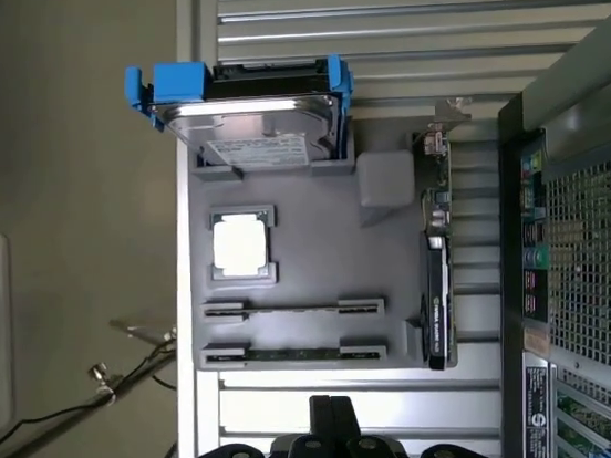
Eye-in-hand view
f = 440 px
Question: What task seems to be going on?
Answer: A robot appears to be handling computer parts held in a tray next to an open computer case.

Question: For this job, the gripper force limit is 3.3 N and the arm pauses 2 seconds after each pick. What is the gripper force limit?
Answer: The gripper force limit is 3.3 N.

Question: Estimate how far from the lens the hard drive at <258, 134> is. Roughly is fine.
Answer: Its depth is about 0.26 m.

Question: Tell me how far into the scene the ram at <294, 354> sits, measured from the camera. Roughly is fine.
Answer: Its depth is about 0.35 m.

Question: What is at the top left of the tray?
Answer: A hard drive in a blue bracket

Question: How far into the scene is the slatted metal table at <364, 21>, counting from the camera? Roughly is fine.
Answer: The camera is 0.38 m from the slatted metal table at <364, 21>.

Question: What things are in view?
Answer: Hard drive, square chip, two thin sticks, graphics card, grey tray, computer case, slatted table, cables, gripper

